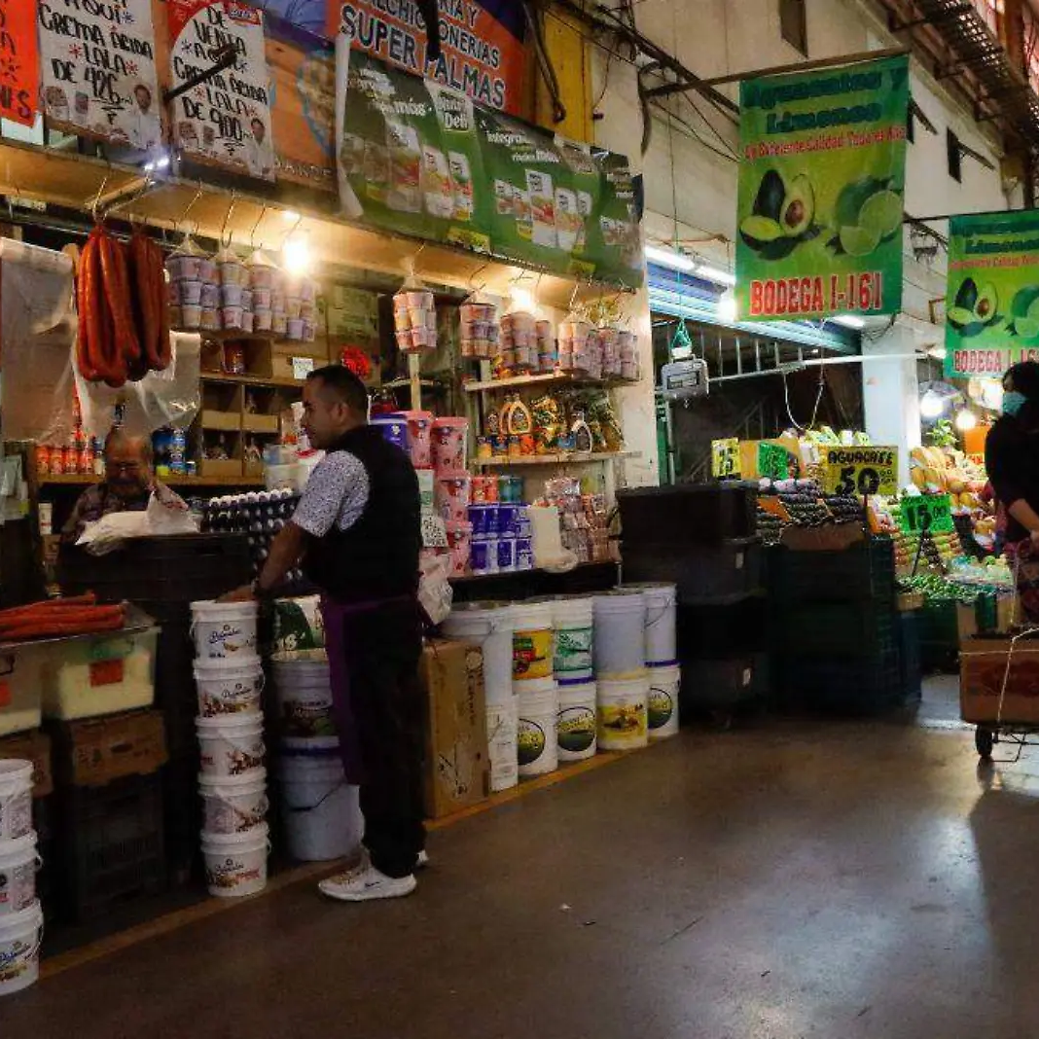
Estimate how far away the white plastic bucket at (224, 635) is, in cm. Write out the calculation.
Edge pixels: (191, 631), (257, 631)
Physical size ≈ 25.4 cm
Size in pixels = 257 − 191 = 66 px
Focal length ≈ 1110 px
Depth = focal length × physical size / size in pixels = 1110 × 25.4 / 66 = 427.2 cm
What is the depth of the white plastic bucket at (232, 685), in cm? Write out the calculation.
Edge pixels: (195, 688), (262, 688)
Physical size ≈ 25.6 cm
Size in pixels = 262 − 195 = 67 px
Depth = focal length × physical size / size in pixels = 1110 × 25.6 / 67 = 424.1 cm
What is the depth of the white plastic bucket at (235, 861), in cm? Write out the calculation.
Edge pixels: (235, 832), (235, 898)
Physical size ≈ 24.8 cm
Size in pixels = 898 − 832 = 66 px
Depth = focal length × physical size / size in pixels = 1110 × 24.8 / 66 = 417.1 cm
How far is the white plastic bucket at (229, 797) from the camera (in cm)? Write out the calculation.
Edge pixels: (201, 801), (268, 801)
Physical size ≈ 25.5 cm
Size in pixels = 268 − 201 = 67 px
Depth = focal length × physical size / size in pixels = 1110 × 25.5 / 67 = 422.5 cm
